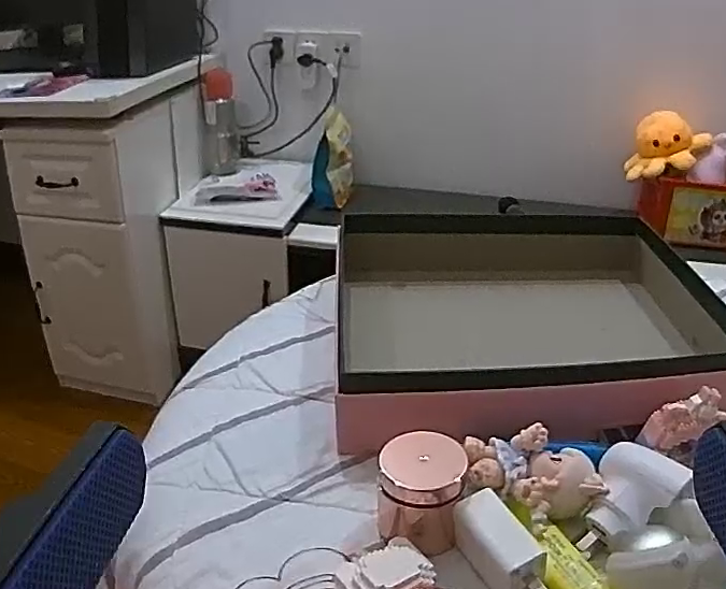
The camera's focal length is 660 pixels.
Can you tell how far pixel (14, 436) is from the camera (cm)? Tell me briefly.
It's about 137.6 centimetres away.
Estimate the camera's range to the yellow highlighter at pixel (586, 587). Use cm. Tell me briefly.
The camera is 28.6 centimetres from the yellow highlighter at pixel (586, 587).
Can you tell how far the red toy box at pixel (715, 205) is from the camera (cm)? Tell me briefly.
132.5 centimetres, roughly.
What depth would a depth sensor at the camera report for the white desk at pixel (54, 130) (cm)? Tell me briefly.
About 120.4 centimetres from the camera.
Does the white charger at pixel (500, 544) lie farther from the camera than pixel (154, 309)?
No
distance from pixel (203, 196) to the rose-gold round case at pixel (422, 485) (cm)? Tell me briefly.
The distance is about 129.0 centimetres.
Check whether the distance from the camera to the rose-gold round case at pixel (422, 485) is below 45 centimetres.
Yes
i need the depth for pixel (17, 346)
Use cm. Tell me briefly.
About 169.0 centimetres.
